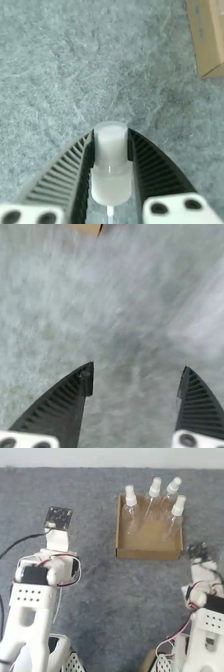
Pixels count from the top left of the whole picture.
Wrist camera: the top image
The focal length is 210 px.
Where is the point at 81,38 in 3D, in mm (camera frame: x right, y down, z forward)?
(-31, -76, 224)

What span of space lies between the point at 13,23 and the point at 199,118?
219mm

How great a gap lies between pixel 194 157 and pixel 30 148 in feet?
0.546

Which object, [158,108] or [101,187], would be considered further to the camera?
[158,108]

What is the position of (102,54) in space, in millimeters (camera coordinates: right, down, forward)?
(-10, -59, 219)

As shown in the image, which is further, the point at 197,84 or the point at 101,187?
the point at 197,84

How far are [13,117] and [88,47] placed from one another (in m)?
0.108

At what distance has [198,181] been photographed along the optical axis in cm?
19.7

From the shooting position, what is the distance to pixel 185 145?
0.661 feet

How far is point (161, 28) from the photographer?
21.4 cm

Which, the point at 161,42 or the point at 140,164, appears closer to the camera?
the point at 140,164

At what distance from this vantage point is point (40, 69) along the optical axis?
22.6 cm

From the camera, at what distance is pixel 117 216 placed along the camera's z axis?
0.658 ft

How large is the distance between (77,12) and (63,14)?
0.052 ft

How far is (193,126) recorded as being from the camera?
0.663 feet

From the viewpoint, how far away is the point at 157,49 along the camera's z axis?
0.213 metres

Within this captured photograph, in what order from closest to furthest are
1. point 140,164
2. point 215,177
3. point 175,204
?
point 175,204 → point 140,164 → point 215,177

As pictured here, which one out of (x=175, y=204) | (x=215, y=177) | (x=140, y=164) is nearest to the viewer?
(x=175, y=204)

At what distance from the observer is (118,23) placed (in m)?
0.222

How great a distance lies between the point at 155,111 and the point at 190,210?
14.0 centimetres

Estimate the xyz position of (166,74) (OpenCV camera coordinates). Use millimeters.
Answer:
(55, -38, 209)

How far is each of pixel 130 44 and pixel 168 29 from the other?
4.1 cm

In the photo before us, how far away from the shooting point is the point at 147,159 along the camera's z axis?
0.341ft
